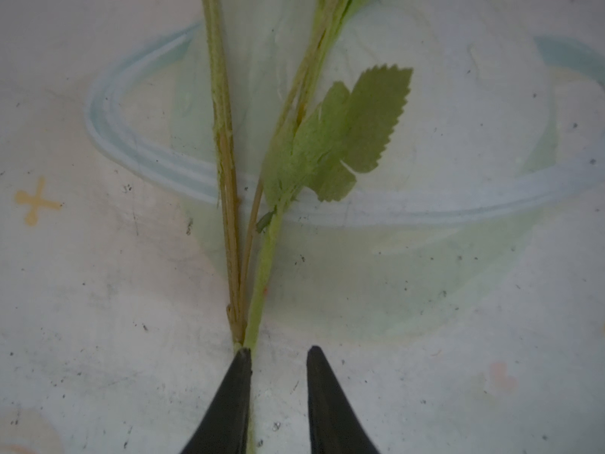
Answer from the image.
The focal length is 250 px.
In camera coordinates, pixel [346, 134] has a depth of 9.5 cm.
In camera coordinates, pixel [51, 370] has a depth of 12.0 cm.
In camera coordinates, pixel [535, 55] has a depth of 14.0 cm.
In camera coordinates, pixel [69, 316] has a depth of 12.0 cm.
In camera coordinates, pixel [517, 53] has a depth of 13.9 cm.
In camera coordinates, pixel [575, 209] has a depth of 14.3 cm.
